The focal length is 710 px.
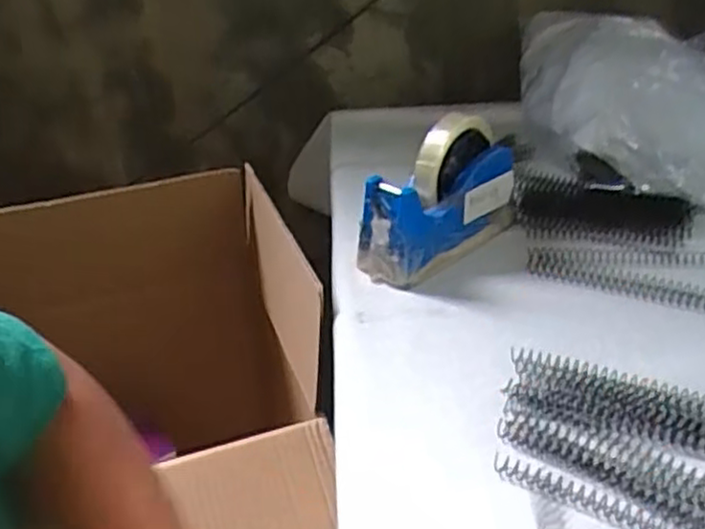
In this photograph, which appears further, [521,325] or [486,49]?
[486,49]

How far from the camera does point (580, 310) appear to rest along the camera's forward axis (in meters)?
0.578

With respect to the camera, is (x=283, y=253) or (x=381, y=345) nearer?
(x=381, y=345)

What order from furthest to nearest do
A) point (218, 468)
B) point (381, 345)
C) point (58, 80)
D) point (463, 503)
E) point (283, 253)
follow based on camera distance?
point (58, 80), point (283, 253), point (218, 468), point (381, 345), point (463, 503)

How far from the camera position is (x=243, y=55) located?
1.053m

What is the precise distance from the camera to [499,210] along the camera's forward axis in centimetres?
66.8

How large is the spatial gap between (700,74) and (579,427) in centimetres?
37.8

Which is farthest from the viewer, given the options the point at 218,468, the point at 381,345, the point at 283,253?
the point at 283,253

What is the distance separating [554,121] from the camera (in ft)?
2.471

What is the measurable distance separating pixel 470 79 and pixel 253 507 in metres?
0.723

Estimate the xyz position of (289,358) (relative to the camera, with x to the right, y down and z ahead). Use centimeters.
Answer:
(-6.4, 9.6, 71.0)

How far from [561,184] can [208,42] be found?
579mm

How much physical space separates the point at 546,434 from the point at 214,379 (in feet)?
1.809

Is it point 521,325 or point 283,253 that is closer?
point 521,325

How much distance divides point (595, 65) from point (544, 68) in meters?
0.138

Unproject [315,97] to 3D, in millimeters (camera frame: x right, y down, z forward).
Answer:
(-54, -235, 1003)

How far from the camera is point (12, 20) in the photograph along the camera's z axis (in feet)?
3.209

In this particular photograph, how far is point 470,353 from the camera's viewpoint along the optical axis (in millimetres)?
532

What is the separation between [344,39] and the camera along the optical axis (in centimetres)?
100.5

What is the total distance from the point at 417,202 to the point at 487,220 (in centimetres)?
10.0

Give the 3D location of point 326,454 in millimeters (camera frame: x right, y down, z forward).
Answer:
(-25, 173, 635)

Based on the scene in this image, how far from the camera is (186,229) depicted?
0.807 m

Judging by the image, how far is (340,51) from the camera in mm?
1028
